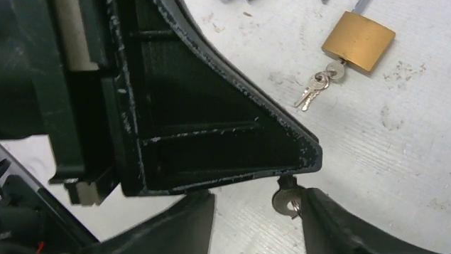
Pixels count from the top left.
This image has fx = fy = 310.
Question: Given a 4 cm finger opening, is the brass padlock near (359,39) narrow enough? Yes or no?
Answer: no

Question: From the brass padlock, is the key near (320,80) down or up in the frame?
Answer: down

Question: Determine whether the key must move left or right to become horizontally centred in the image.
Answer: left

